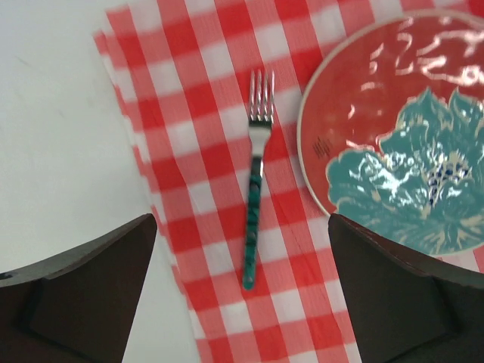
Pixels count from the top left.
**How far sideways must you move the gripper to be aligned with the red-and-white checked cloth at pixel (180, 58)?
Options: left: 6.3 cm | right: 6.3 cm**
left: 6.3 cm

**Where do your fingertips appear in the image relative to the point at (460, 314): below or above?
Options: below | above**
above

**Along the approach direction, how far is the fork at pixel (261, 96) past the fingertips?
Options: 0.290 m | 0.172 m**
0.172 m

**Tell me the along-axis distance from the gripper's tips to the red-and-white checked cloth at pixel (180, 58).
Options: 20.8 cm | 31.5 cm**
20.8 cm

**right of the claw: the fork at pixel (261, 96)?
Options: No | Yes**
Yes

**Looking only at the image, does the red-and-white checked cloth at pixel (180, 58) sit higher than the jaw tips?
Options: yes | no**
yes

